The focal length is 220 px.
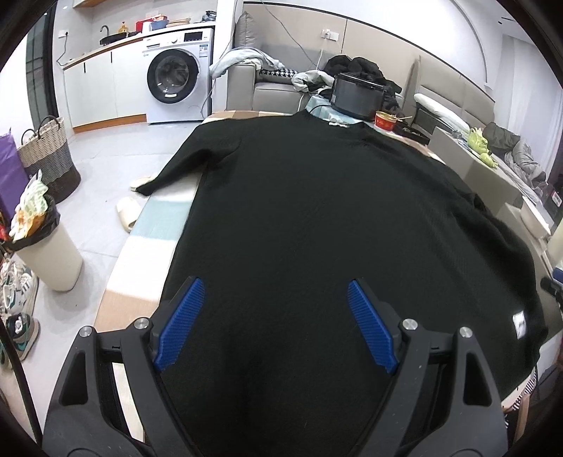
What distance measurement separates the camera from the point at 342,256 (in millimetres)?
250

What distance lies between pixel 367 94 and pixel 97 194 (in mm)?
1794

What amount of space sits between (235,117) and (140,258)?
532mm

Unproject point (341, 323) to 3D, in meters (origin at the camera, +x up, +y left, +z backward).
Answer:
(-0.098, -0.064, -0.189)

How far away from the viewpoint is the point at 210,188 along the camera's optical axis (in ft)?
1.02

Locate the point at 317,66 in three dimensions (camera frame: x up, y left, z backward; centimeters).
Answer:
(187.7, -51.3, -214.2)

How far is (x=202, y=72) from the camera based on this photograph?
1.63m

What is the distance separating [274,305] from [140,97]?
2.56 metres

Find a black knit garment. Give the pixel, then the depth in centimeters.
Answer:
(317,218), 29.5 centimeters

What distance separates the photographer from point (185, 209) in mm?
296

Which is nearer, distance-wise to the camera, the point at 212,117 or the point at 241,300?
the point at 241,300

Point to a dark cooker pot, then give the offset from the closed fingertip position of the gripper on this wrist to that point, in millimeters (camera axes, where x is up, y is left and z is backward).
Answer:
[355,95], offset (798, -488, -972)

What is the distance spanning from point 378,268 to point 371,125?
1.19m

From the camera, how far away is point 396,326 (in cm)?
7.0

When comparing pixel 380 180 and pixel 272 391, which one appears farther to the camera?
pixel 380 180

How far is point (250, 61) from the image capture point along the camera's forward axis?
58.27 inches

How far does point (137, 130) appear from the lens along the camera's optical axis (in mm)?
1747

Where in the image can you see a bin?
[46,246]

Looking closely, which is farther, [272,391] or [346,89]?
[346,89]

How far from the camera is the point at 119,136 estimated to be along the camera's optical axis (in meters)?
1.67

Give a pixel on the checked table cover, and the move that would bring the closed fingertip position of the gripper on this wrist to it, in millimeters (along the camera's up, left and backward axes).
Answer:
[155, 225], offset (30, 158, -130)
